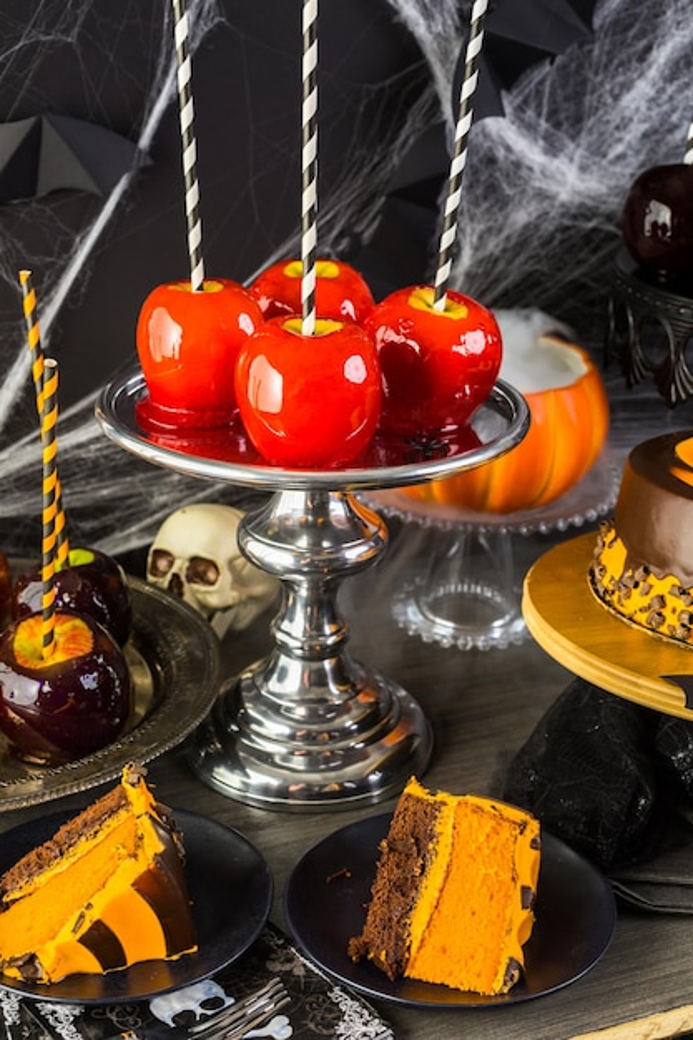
What's the minimum gripper opening that fits around the cake slice @ [452, 892]? Reply in plain English.
The cake slice @ [452, 892] measures 0.08 m across.
Camera-to-glossy red candy apple @ [432, 361] range? Reply in plain English.
The glossy red candy apple @ [432, 361] has a depth from the camera of 1.19 m.
Need the black plate @ [349, 894]'s length. Reply in plain English.
In real life, the black plate @ [349, 894] is about 0.17 m long.
i need the depth for the black plate @ [349, 894]
Reply in plain English.
The distance between the camera and the black plate @ [349, 894] comes out to 1.17 m.
